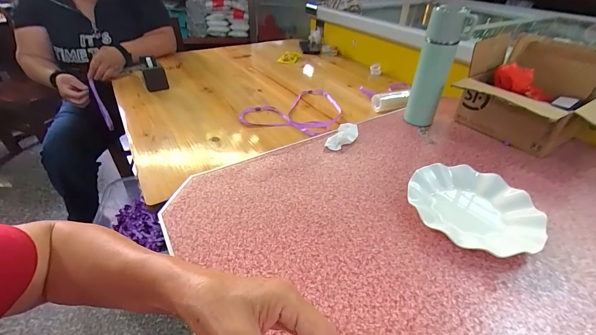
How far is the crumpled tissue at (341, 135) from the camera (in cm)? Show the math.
Endpoints: (355, 124), (330, 150)
Real span ≈ 7.7 cm
Apparent span = √((355 − 330)² + (150 − 124)²) = 36 px
Focal length ≈ 280 px
Depth = focal length × real span / apparent span = 280 × 7.7 / 36 = 59.9 cm
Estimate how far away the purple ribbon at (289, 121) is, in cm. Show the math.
Endpoints: (243, 124), (332, 97)
Real span ≈ 26.1 cm
Apparent span = √((332 − 243)² + (124 − 97)²) = 93 px
Depth = focal length × real span / apparent span = 280 × 26.1 / 93 = 78.6 cm
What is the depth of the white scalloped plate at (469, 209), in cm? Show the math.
Endpoints: (407, 187), (547, 232)
Real span ≈ 22.9 cm
Apparent span = √((547 − 407)² + (232 − 187)²) = 147 px
Depth = focal length × real span / apparent span = 280 × 22.9 / 147 = 43.6 cm
